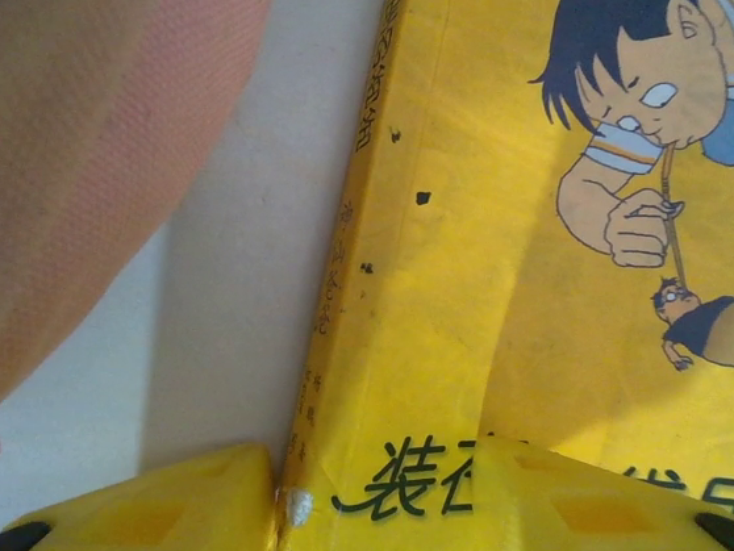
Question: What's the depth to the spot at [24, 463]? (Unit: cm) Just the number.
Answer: 7.7

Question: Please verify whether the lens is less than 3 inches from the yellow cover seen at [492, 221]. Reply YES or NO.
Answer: NO.

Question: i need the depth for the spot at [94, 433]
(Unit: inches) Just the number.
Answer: 3.2

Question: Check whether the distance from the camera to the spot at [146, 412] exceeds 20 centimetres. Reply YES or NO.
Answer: NO.

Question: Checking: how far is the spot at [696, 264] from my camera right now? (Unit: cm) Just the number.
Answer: 10.1

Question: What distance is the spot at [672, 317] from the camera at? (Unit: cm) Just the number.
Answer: 10.1

